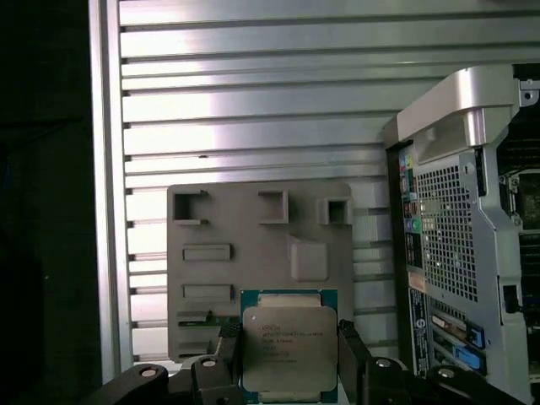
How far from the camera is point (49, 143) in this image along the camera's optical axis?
1.228 metres

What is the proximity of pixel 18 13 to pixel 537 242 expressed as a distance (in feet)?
5.504

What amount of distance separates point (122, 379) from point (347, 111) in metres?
0.378

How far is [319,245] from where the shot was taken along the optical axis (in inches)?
10.14

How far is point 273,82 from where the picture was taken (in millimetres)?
408

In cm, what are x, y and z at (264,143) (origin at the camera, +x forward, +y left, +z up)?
(40.5, 0.5, 7.6)

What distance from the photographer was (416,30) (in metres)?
0.412

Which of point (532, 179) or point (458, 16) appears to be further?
point (458, 16)

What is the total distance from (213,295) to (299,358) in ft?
0.804

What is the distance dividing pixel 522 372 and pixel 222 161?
1.103ft

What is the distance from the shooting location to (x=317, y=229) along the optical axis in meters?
0.397

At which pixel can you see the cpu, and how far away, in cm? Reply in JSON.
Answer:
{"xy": [288, 355], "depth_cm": 14.9}

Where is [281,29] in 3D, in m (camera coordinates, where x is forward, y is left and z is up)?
(0.410, -0.016, 0.218)

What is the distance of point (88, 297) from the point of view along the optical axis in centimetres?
121.3

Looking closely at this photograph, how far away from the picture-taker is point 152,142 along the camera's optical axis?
15.89 inches

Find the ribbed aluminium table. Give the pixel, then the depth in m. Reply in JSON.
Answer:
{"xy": [254, 84], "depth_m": 0.408}

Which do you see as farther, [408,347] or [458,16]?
[458,16]

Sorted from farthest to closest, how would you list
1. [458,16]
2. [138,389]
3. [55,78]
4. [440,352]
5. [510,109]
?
[55,78] > [458,16] > [440,352] > [510,109] > [138,389]

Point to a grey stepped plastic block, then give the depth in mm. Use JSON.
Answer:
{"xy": [254, 245], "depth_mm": 395}

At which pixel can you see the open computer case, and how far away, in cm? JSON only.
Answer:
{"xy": [456, 219], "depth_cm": 28.3}

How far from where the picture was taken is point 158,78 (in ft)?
1.334
